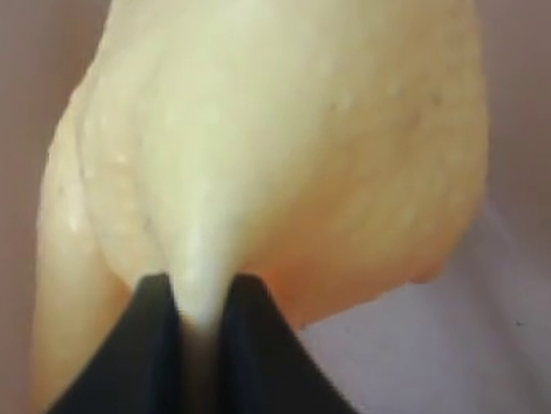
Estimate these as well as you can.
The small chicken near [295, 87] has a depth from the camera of 11.2 cm.
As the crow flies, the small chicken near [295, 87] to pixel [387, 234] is 2.8 cm.
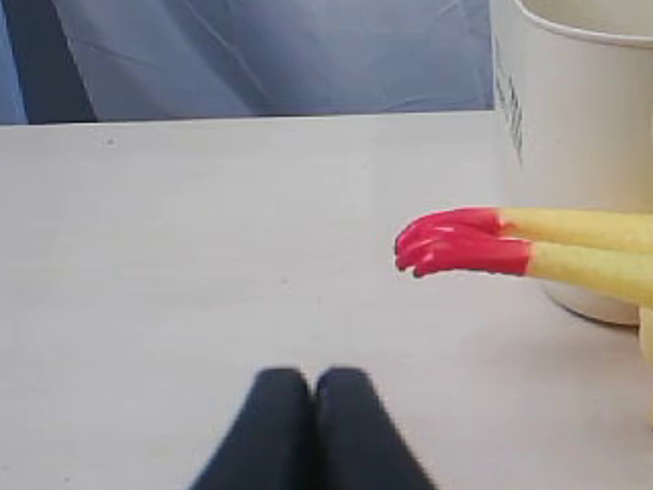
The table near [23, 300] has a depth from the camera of 52.5 cm.
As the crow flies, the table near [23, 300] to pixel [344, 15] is 44.2 cm.
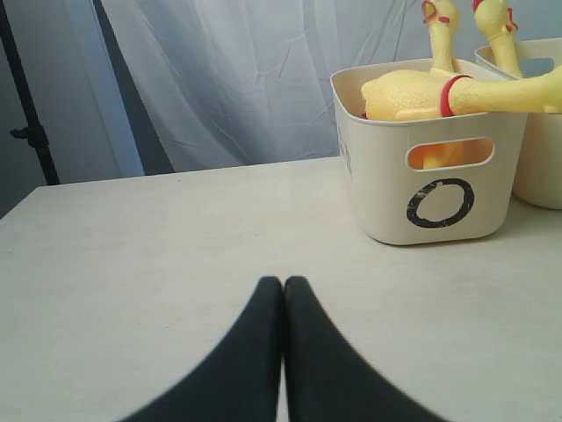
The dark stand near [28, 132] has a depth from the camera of 78.6 cm.
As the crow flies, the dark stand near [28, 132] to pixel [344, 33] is 59.0 cm.
